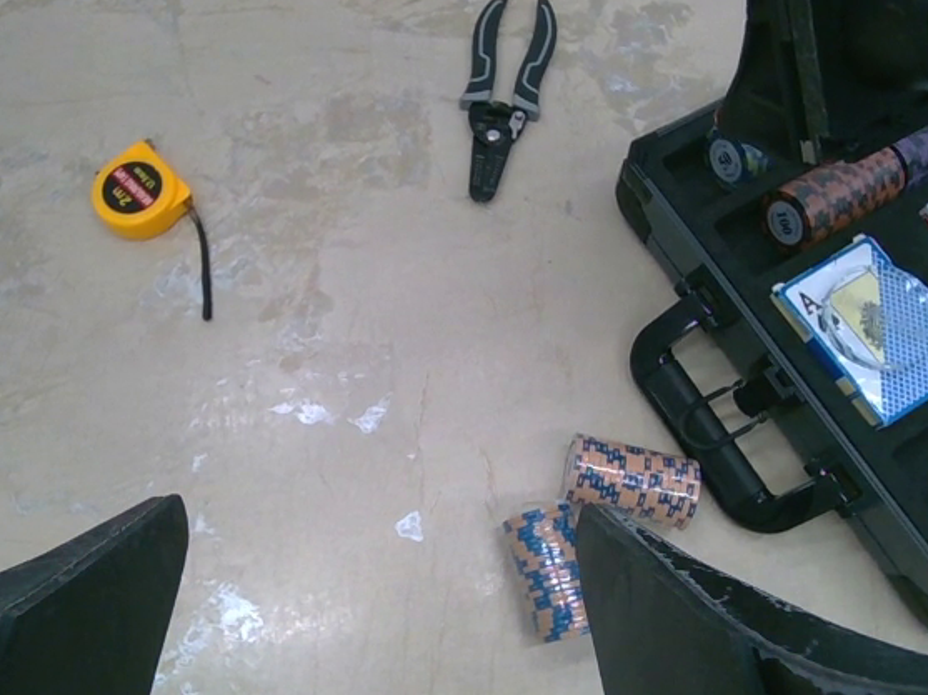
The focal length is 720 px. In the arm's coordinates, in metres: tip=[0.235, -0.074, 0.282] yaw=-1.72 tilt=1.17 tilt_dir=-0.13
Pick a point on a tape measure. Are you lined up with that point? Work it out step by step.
Tape measure: at (144, 200)
Going straight down, the gripper lands at: (421, 597)
Offset right in the picture ≈ -0.180 m
Offset up in the picture ≈ 0.248 m
Picture right, in the arm's axes = (cos(yaw), sin(yaw)) = (cos(-1.72), sin(-1.72)) = (-0.149, -0.989)
Picture up, in the arm's axes = (-sin(yaw), cos(yaw)) = (0.989, -0.149)
Move = offset right · picture right + offset up · picture up = -0.180 · (-0.149, -0.989) + 0.248 · (0.989, -0.149) = (0.272, 0.141) m
New position = tip + move = (0.235, -0.074) + (0.272, 0.141) = (0.507, 0.067) m
Distance to move = √(0.272² + 0.141²) = 0.306 m
Lined up (within 0.02 m)? 0.306 ≥ 0.02, so no
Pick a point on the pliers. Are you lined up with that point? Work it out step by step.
Pliers: at (497, 117)
Going straight down, the gripper lands at: (421, 597)
Offset right in the picture ≈ 0.053 m
Offset up in the picture ≈ 0.317 m
Picture right, in the arm's axes = (cos(yaw), sin(yaw)) = (cos(-1.72), sin(-1.72)) = (-0.149, -0.989)
Picture up, in the arm's axes = (-sin(yaw), cos(yaw)) = (0.989, -0.149)
Move = offset right · picture right + offset up · picture up = 0.053 · (-0.149, -0.989) + 0.317 · (0.989, -0.149) = (0.306, -0.100) m
New position = tip + move = (0.235, -0.074) + (0.306, -0.100) = (0.541, -0.174) m
Distance to move = √(0.306² + (-0.100)²) = 0.322 m
Lined up (within 0.02 m)? 0.322 ≥ 0.02, so no
